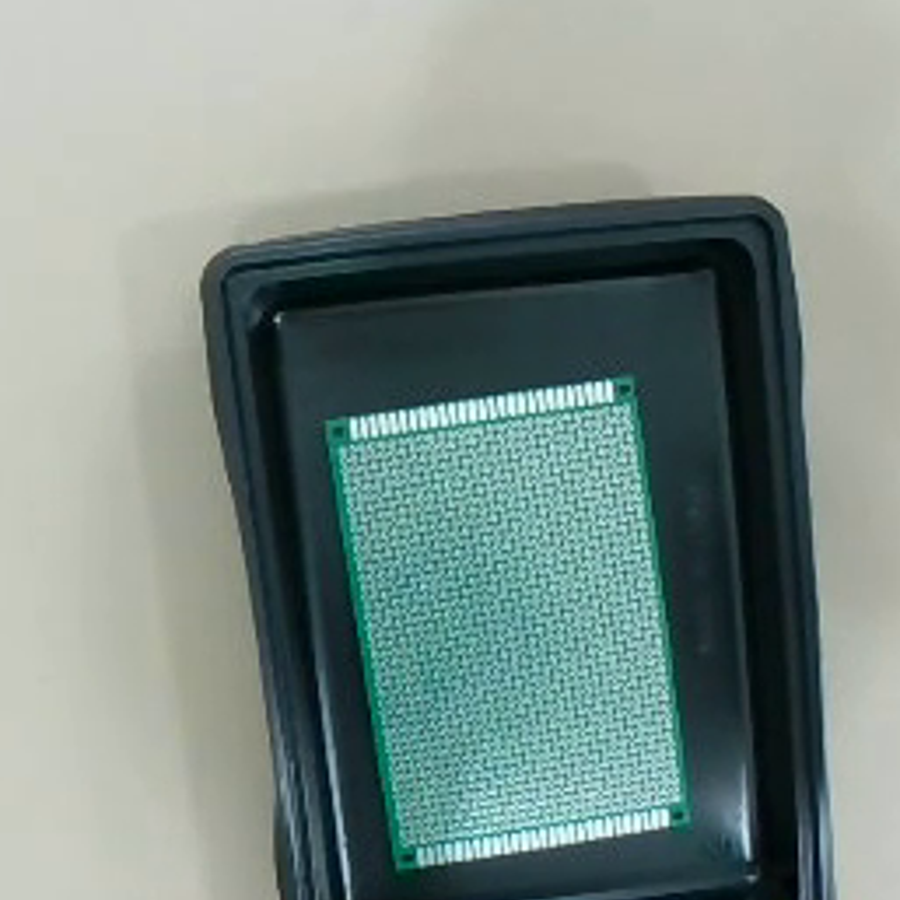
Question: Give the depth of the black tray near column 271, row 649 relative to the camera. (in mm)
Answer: Its depth is about 294 mm.

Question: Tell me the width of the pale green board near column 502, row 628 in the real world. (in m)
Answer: I'd put it at 0.079 m.

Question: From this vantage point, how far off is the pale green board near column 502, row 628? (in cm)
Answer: It's about 32.4 cm away.

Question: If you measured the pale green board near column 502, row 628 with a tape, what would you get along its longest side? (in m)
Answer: Around 0.119 m long.

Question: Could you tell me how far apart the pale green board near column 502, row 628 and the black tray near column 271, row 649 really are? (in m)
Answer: approx 0.064 m

